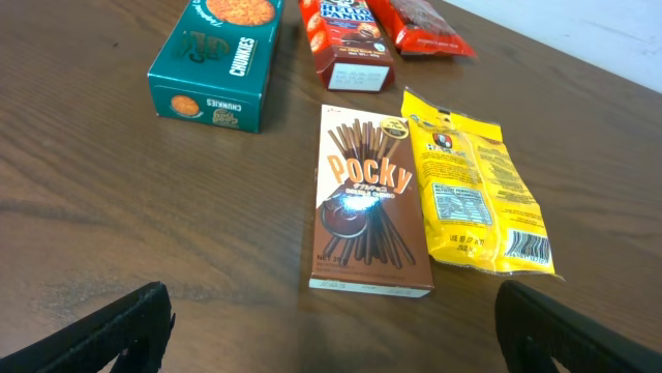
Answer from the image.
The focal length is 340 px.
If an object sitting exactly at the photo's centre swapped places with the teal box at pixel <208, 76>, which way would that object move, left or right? Left
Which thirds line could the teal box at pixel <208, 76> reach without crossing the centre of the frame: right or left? Left
